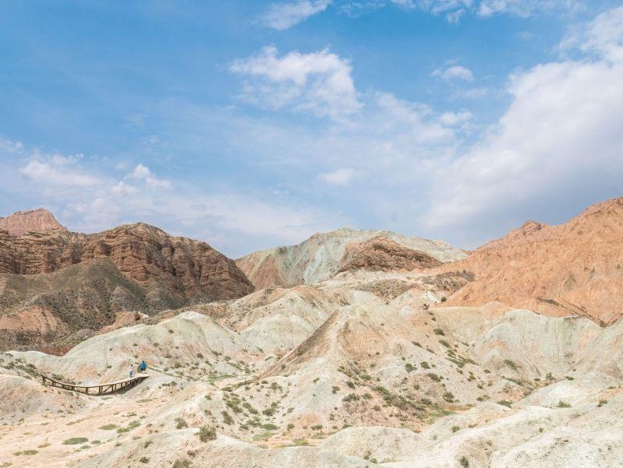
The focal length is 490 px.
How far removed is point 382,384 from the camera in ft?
129

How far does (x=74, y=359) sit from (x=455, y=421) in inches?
1717

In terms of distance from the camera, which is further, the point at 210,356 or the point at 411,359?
the point at 210,356

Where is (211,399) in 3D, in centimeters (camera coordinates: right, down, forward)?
(-636, 1037, 3042)

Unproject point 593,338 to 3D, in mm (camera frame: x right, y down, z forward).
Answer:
(26757, 9988, 49196)

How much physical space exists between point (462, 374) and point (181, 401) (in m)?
23.5

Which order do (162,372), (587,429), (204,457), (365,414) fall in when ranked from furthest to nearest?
1. (162,372)
2. (365,414)
3. (587,429)
4. (204,457)

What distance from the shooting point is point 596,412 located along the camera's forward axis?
20.6 meters

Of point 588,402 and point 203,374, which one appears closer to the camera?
point 588,402

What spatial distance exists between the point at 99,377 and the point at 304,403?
2845 cm

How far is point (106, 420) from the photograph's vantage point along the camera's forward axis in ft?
109

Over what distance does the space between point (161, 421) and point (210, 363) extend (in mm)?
31302

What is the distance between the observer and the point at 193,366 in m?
56.5

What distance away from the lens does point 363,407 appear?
32732 mm

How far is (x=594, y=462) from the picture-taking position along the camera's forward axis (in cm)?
1756

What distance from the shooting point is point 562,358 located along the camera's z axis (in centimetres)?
4889

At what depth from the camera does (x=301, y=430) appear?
30.0 m

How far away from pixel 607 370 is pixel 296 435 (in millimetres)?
28315

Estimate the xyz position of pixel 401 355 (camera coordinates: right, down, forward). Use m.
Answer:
(7.56, 10.35, 42.68)

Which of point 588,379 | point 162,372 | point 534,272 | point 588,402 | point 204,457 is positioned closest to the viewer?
point 204,457

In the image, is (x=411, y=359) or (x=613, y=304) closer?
(x=411, y=359)

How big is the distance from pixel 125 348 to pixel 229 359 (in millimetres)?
13220

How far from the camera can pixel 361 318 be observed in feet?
151
